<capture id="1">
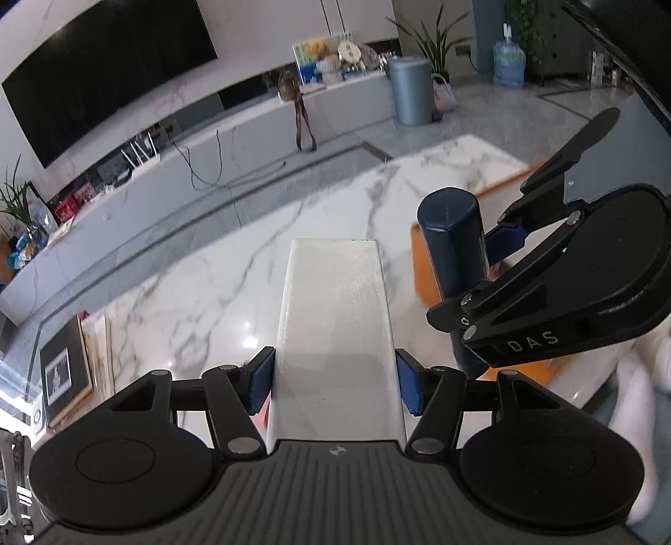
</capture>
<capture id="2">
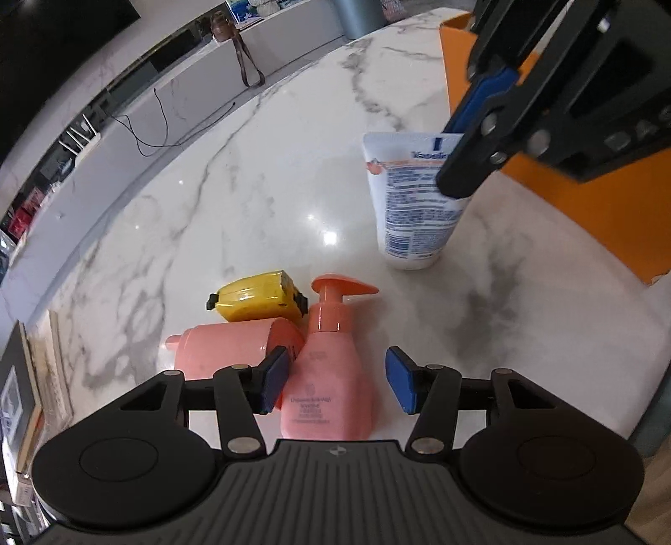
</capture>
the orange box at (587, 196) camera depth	0.15 m
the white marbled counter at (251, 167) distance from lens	0.32 m
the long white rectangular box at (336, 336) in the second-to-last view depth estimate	0.14 m
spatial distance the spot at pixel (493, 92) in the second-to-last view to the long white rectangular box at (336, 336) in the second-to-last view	2.54 m
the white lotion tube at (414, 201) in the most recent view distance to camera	0.14 m
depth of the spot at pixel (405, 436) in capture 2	0.16 m
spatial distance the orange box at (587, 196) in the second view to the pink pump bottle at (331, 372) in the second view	0.20 m
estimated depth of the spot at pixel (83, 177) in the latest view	1.08 m
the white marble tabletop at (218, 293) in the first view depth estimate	0.49 m
